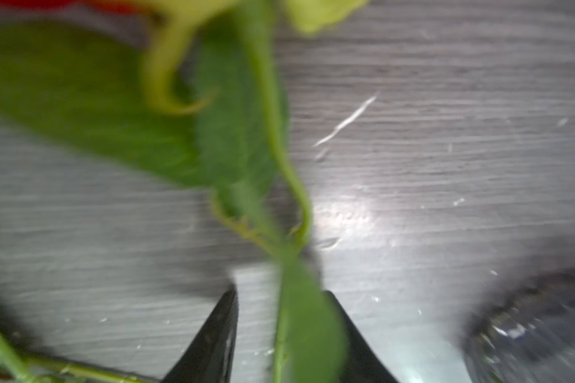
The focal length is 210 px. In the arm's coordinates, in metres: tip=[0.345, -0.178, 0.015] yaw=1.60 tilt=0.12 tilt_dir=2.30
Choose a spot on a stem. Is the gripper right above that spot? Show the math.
Stem: pixel (62, 367)
Spot straight below the gripper: (273, 296)
Gap right in the image ≈ -0.100 m
Gap up in the image ≈ -0.031 m
Image right, in the arm's axes = (cos(yaw), sin(yaw)) = (cos(1.60), sin(1.60)) = (-0.029, 1.000)
Image up, in the arm's axes = (-sin(yaw), cos(yaw)) = (-1.000, -0.029)
Move = gap right × image right + gap up × image up = -0.100 × (-0.029, 1.000) + (-0.031) × (-1.000, -0.029) = (0.034, -0.099) m
Target = tip + move = (0.345, -0.178) + (0.034, -0.099) = (0.379, -0.277) m
Length of the move = √(0.034² + (-0.099)²) = 0.105 m
Lined up (within 0.02 m)? 0.105 ≥ 0.02, so no
